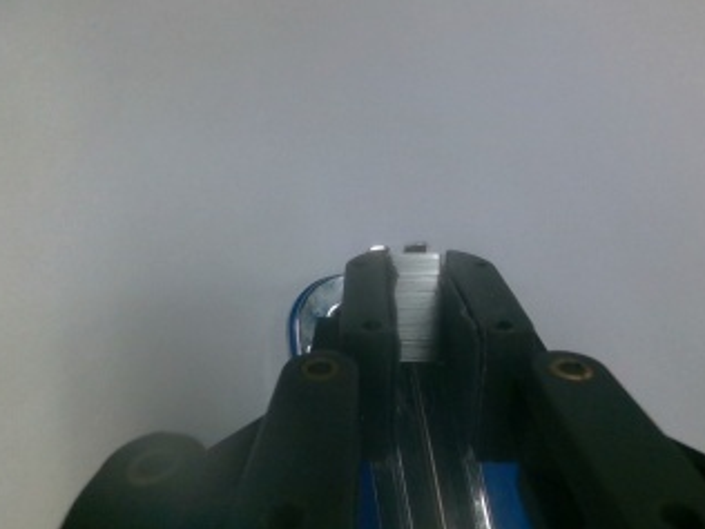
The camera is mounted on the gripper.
pixel 668,373 or pixel 440,315 in front - pixel 440,315
depth reading for pixel 369,414 - 73 millimetres
farthest of pixel 5,376 and pixel 315,148 - pixel 315,148
